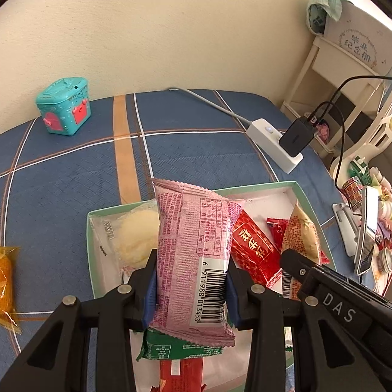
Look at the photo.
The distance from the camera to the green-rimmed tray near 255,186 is 239mm.
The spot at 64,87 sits 201mm from the camera.
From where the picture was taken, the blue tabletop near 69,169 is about 220mm away.
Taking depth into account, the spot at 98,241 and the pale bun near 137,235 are 52mm apart.
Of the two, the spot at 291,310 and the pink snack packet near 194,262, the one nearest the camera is the spot at 291,310.
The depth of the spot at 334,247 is 253mm.
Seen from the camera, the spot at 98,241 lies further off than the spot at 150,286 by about 88mm.
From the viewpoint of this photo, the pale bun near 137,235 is 152mm away.
